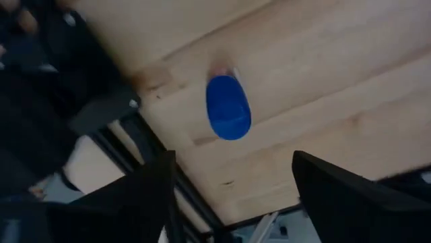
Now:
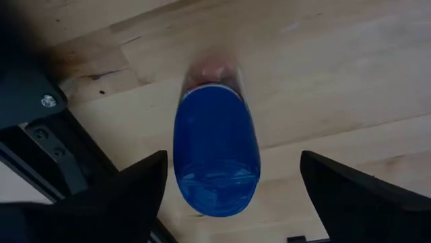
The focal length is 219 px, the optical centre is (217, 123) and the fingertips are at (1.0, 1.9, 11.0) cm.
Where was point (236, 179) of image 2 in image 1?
[236, 117]
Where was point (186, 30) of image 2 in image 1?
[203, 53]
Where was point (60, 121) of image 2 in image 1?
[136, 118]
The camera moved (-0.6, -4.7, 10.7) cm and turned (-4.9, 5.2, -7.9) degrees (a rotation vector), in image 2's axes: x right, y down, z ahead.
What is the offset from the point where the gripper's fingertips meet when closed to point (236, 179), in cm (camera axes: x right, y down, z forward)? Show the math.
Same point in image 1: (236, 117)
Lens distortion: small
Without the rotation = (236, 117) rotated by (4.9, -5.2, 7.9) degrees = (218, 100)
Disparity in y = 100 - 179 = -79 px
Pixels from centre = 100 - 123 = -23 px
Depth = (focal length × move down - pixels from centre × move ahead) / disparity = (219 × (-4.7) - (-23) × 10.7) / (-79) = (-1029.3 - (-246.1)) / (-79) = -783.2 / (-79) = 9.9 cm
Right of the camera = (x - centre x) × depth / focal length = (236 - 217) × 9.9 / 219 = 0.9 cm
Down from the camera = (y - centre y) × depth / focal length = (179 - 123) × 9.9 / 219 = 2.5 cm
Offset = (right, down, depth) - fingertips = (0.9, 2.5, 9.9) - (1.0, 1.9, 11.0) = (-0.1, 0.6, -1.1) cm
If I closed now, would that point be between the fingertips? yes
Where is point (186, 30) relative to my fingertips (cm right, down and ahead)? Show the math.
Same point in image 1: (203, 53)
Lens distortion: small
Without the rotation = (203, 53) rotated by (4.9, -5.2, 7.9) degrees = (194, 28)
Disparity in x = 194 - 186 = 8 px, too small to triangulate
Estimated depth ≈ 14.4 cm
Right of the camera = (x - centre x) × depth / focal length = (186 - 217) × 14.4 / 219 = -2.0 cm
Down from the camera = (y - centre y) × depth / focal length = (30 - 123) × 14.4 / 219 = -6.1 cm
Offset = (right, down, depth) - fingertips = (-2.0, -6.1, 14.4) - (1.0, 1.9, 11.0) = (-3.0, -8.0, 3.4) cm
If I closed now, would that point be between the fingertips? no
